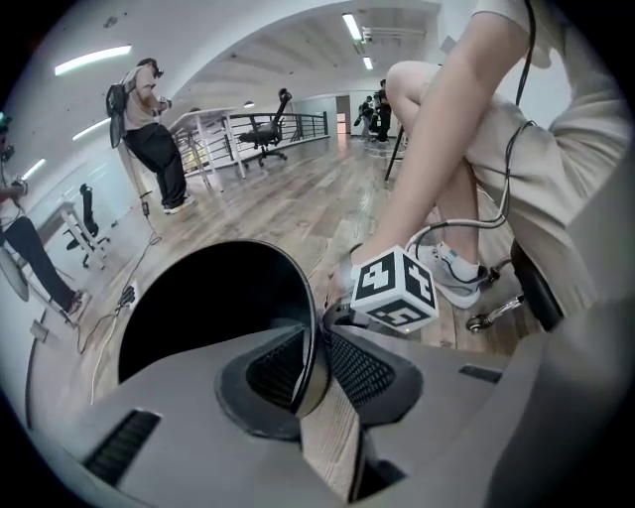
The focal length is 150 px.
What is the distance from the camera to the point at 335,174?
115.2 cm

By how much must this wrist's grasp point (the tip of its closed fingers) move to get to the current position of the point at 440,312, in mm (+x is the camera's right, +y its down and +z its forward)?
(307, 96, 201)

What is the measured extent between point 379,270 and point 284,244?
17.88 inches

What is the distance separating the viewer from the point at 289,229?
0.631m

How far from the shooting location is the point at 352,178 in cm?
104.3

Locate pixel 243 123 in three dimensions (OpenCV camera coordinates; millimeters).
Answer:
(-1540, -2701, 2304)

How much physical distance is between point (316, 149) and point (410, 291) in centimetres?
296.9

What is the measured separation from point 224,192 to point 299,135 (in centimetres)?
374.5

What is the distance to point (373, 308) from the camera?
0.469ft

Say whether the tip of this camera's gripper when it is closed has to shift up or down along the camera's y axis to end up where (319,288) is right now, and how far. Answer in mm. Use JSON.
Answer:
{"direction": "down", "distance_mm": 41}

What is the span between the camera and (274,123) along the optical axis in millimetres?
1647

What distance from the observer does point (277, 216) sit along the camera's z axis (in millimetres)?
727

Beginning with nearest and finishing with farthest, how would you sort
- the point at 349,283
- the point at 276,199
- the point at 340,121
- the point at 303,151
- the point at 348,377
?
the point at 348,377
the point at 349,283
the point at 276,199
the point at 303,151
the point at 340,121

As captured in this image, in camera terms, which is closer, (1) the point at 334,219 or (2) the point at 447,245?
(2) the point at 447,245

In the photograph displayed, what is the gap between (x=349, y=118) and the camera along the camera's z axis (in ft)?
12.494

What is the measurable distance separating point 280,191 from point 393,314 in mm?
1034

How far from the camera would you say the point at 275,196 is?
92.0 centimetres

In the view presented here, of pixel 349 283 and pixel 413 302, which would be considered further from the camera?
pixel 349 283

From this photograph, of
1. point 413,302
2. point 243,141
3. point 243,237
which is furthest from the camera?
point 243,141

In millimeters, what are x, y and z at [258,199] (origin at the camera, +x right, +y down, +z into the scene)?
(-401, -365, 931)

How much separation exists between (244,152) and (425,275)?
3736 mm

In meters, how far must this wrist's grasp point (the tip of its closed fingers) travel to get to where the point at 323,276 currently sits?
0.330

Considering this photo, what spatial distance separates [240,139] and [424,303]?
8.271 ft

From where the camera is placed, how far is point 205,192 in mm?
1359

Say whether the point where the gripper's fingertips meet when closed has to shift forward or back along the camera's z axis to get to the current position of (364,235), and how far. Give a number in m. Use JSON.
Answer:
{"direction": "forward", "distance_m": 0.444}

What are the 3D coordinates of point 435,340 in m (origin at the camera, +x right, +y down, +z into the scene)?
(0.271, 0.201, 0.267)

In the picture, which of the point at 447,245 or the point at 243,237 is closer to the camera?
the point at 447,245
